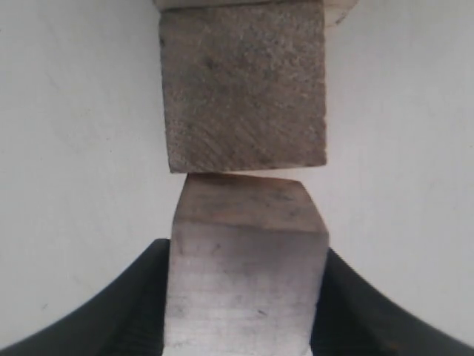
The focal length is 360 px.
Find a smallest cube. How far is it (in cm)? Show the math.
Pixel: (245, 274)
Edge pixels: (168, 262), (322, 274)
Span in pixels = √((322 - 168)² + (274 - 262)²) = 154 px
Actual span ≈ 3.8 cm
Depth = focal length · actual span / span in pixels = 360 · 3.8 / 154 = 8.9 cm
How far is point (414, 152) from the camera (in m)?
0.151
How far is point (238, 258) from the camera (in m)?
0.088
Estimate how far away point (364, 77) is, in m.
0.150
